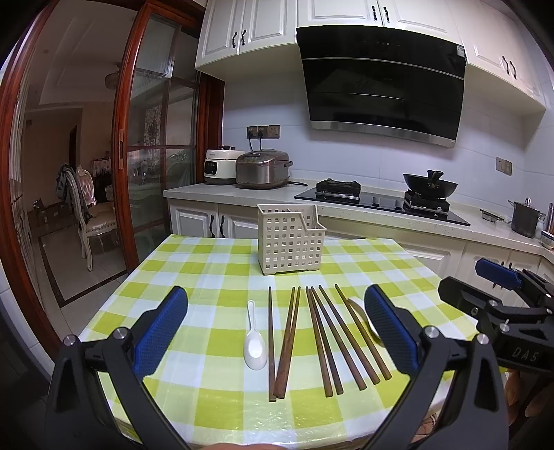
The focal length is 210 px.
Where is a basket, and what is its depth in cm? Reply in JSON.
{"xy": [291, 235], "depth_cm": 46.5}
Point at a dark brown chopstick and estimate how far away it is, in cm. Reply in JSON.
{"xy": [380, 361], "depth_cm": 23.9}
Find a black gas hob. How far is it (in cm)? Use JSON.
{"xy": [408, 205], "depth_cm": 86.1}
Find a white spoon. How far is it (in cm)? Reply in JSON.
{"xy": [255, 345], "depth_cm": 26.3}
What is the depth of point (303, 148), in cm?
132.9
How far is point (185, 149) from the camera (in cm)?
141.8
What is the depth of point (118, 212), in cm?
96.7
